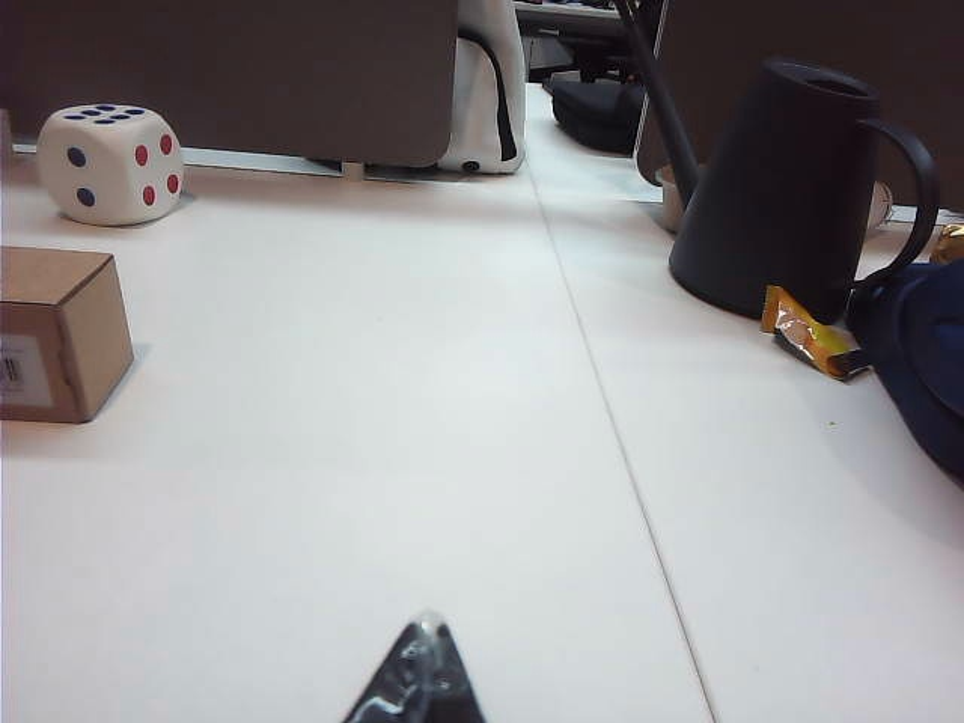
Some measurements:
Q: Which way to the box located at column 65, row 338 from the tool tip, left or right?
A: With respect to the fingers, the box located at column 65, row 338 is located on the left.
Q: i need the depth for the box located at column 65, row 338
No need to be exact.
A: The camera is separated from the box located at column 65, row 338 by 32 cm.
